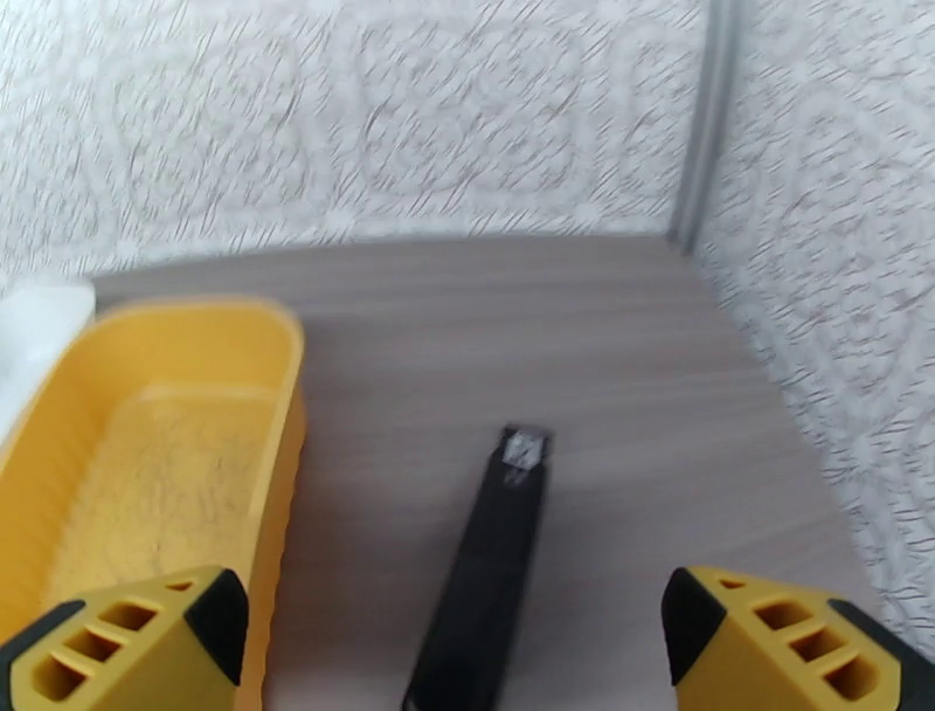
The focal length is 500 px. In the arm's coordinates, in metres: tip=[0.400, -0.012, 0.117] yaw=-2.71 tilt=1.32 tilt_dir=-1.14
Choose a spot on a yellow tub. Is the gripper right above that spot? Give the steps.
Yellow tub: pixel (151, 460)
Going straight down, the gripper lands at: (472, 663)
Gap right in the image ≈ -0.184 m
Gap up in the image ≈ 0.103 m
Image right, in the arm's axes = (cos(yaw), sin(yaw)) = (cos(-2.71), sin(-2.71)) = (-0.908, -0.418)
Image up, in the arm's axes = (-sin(yaw), cos(yaw)) = (0.418, -0.908)
Move = gap right × image right + gap up × image up = -0.184 × (-0.908, -0.418) + 0.103 × (0.418, -0.908) = (0.210, -0.017) m
New position = tip + move = (0.400, -0.012) + (0.210, -0.017) = (0.610, -0.029) m
Distance to move = √(0.210² + (-0.017)²) = 0.211 m
Lined up (within 0.02 m)? 0.211 ≥ 0.02, so no
